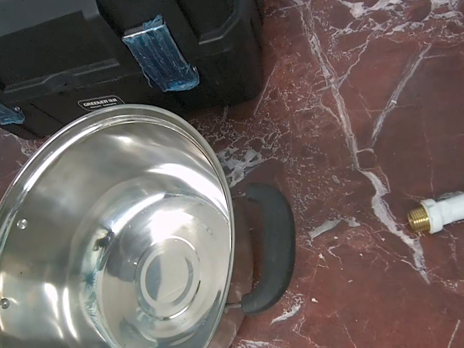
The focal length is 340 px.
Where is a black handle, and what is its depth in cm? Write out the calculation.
Location: (263, 194)
Edge pixels: (266, 309), (271, 186)
Span in the image = √((271 − 266)² + (309 − 186)²) = 123 px
Real span ≈ 7.7 cm
Depth = focal length × real span / span in the image = 340 × 7.7 / 123 = 21.3 cm
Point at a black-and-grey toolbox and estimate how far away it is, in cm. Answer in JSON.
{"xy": [52, 20], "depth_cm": 30.8}
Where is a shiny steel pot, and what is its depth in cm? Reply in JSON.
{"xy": [112, 282], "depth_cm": 40.7}
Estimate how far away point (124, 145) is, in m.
0.340
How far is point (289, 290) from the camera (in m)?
0.334
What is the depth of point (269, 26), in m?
0.434
